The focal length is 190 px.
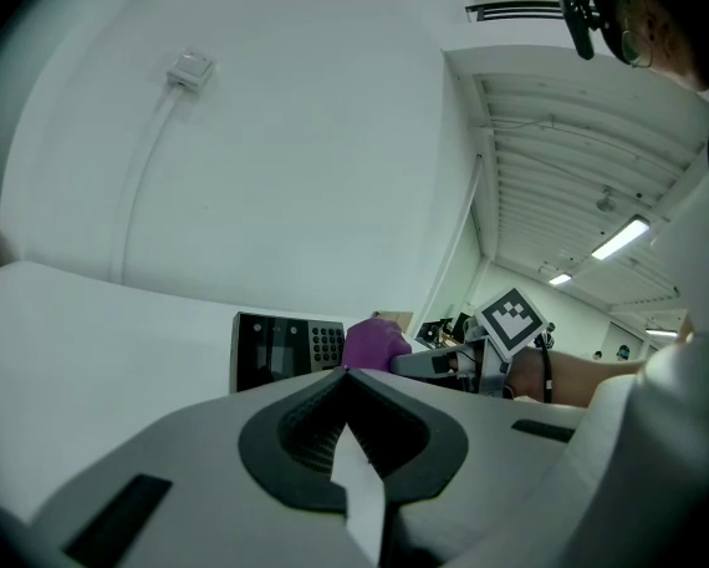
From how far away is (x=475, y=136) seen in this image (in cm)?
131.9

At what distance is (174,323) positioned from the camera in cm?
24.7

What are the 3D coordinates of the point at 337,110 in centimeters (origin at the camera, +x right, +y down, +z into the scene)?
(-4.5, -55.3, 46.7)

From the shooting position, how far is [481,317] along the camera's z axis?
0.198 metres

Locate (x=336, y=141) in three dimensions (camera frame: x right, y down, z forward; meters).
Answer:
(-0.053, -0.459, 0.516)

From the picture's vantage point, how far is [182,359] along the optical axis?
194 mm

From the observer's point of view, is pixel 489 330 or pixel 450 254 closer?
pixel 489 330

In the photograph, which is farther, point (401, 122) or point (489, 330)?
point (401, 122)

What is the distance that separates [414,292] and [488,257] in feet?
13.529

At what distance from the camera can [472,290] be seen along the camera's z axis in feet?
14.089

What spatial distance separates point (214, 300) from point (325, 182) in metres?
0.488

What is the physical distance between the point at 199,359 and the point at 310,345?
17.0cm

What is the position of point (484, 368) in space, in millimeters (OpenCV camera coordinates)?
(146, 93, 178)

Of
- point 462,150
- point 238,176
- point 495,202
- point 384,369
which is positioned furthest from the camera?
point 495,202

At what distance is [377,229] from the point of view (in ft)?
2.728

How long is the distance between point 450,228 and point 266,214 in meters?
1.628

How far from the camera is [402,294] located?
4.242 feet

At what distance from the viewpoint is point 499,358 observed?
178 mm

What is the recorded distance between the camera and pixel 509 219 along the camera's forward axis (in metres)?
2.703

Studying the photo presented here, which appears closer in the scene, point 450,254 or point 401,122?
point 401,122

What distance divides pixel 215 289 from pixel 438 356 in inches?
20.76

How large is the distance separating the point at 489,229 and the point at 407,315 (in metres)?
2.941

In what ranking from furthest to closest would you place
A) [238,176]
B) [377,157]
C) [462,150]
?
[462,150] → [377,157] → [238,176]
